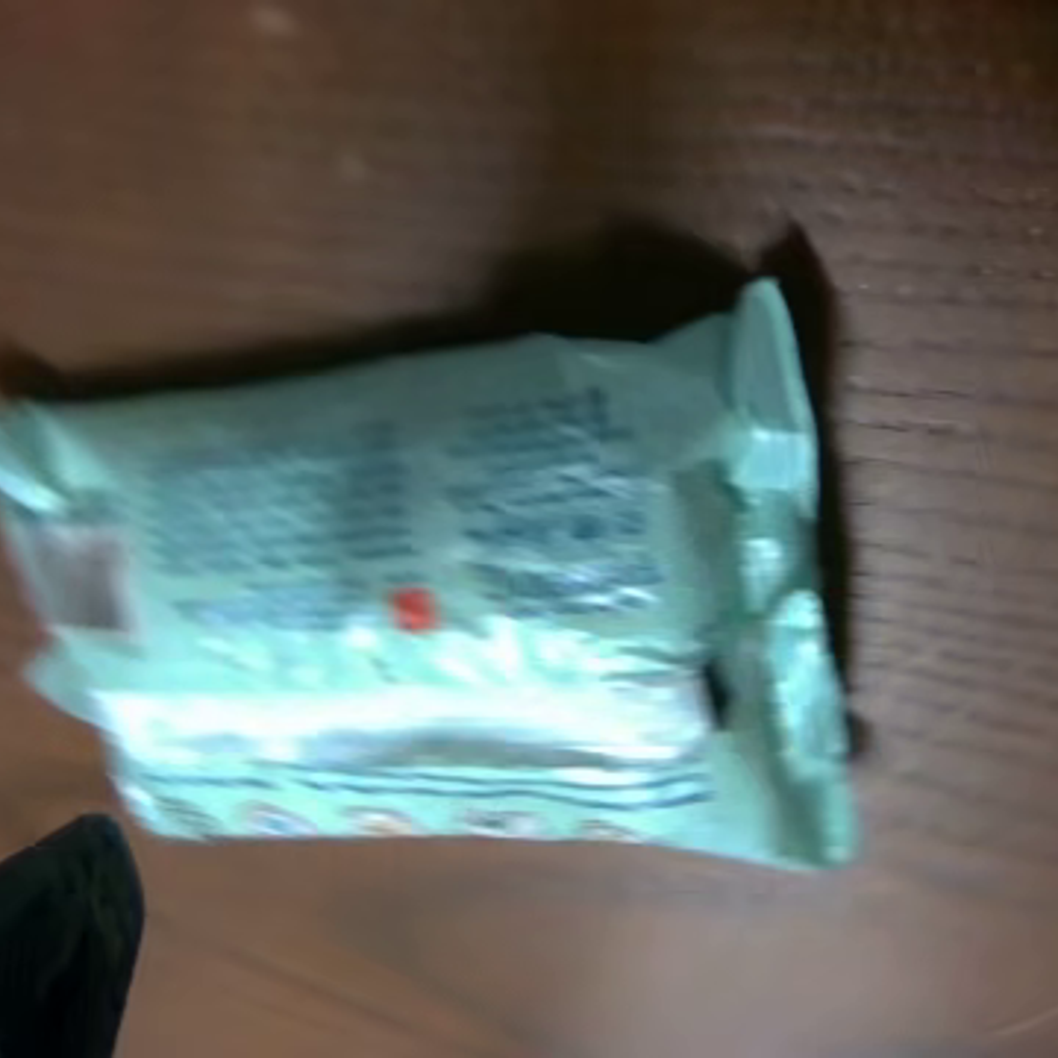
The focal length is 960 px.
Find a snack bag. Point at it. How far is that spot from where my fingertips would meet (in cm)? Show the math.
Where the fingertips would meet: at (588, 875), depth ≈ 9.5 cm
Snack bag: at (418, 577), depth ≈ 11.5 cm
Ahead = object depth - fingertip depth = 11.5 - 9.5 = 2.0 cm
Right of the fingertips ≈ -2.1 cm
Down from the fingertips ≈ -2.9 cm
Distance = √(ahead² + right² + down²) = √(2.0² + (-2.1)² + (-2.9)²) = 4.1 cm
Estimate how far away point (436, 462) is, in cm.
11.3
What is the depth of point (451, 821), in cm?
13.7
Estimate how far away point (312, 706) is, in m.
0.129
